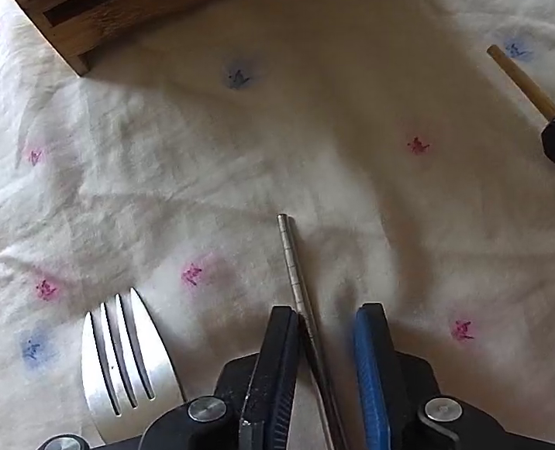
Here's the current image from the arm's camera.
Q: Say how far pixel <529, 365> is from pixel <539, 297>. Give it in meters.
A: Straight line: 0.020 m.
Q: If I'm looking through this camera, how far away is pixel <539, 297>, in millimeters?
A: 120 mm from the camera.
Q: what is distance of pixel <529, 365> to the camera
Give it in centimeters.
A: About 11.6 cm.
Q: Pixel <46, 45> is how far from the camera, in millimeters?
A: It's roughly 168 mm from the lens.
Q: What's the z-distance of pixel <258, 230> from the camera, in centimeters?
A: Roughly 13.6 cm.
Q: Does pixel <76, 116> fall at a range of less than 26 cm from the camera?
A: Yes
